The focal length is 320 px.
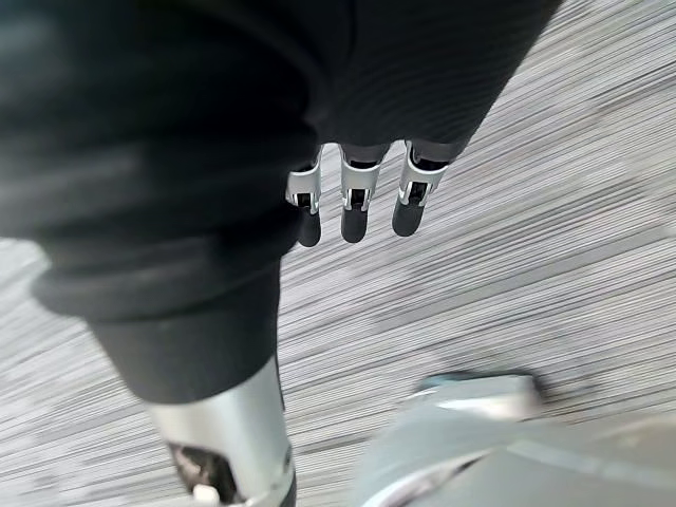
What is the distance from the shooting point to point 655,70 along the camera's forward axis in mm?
499

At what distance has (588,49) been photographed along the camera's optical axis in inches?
21.04

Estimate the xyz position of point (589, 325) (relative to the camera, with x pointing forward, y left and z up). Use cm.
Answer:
(49.9, -40.7, -9.3)

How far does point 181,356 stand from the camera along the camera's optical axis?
66mm

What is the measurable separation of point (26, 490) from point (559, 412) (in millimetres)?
1404

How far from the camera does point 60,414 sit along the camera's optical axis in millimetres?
895

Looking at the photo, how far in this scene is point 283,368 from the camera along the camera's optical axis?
0.680 m

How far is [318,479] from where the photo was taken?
0.635 m

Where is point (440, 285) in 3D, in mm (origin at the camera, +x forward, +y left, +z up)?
(582, -202, -35)

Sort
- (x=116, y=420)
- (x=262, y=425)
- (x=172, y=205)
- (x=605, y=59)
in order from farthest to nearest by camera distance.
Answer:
(x=116, y=420) → (x=605, y=59) → (x=262, y=425) → (x=172, y=205)

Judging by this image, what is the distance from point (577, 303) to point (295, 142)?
60.6cm

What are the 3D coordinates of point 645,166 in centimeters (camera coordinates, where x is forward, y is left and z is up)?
(49.4, -49.6, 15.8)

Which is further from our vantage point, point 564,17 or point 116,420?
point 116,420

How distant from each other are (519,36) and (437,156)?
0.058 m

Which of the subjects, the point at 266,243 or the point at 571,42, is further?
the point at 571,42

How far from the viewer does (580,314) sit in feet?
1.656

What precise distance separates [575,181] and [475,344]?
31.7cm

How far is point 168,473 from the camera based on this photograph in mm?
755

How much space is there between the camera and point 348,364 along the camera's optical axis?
0.633 metres

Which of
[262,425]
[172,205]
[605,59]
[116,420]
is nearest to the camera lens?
[172,205]

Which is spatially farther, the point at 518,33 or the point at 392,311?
the point at 392,311

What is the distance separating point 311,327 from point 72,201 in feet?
2.082

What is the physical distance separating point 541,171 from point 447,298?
0.267 meters
